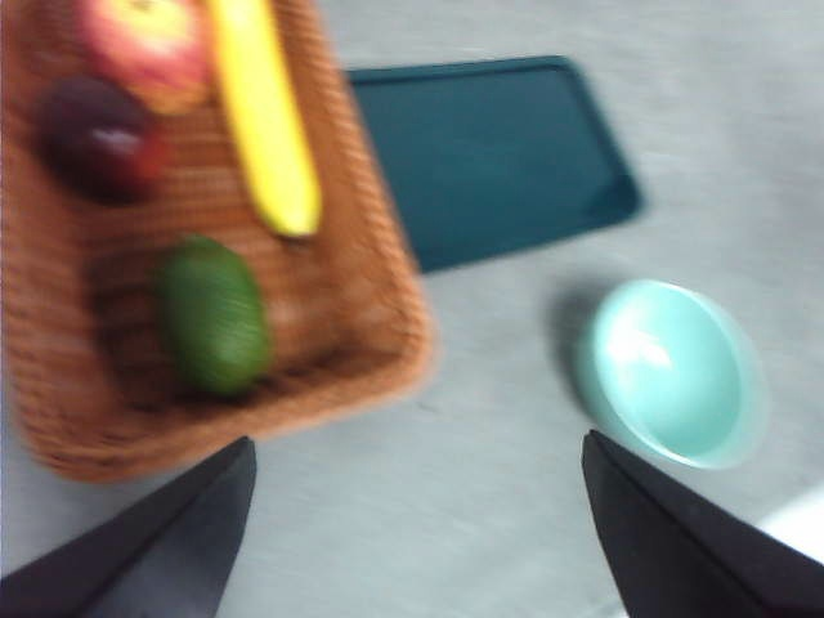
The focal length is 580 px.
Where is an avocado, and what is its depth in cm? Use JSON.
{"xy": [213, 316], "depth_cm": 28.8}
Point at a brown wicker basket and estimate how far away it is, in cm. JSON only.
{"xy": [375, 323], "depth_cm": 34.4}
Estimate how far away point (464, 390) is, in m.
0.385
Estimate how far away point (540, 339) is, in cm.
41.9
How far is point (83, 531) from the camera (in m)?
0.293
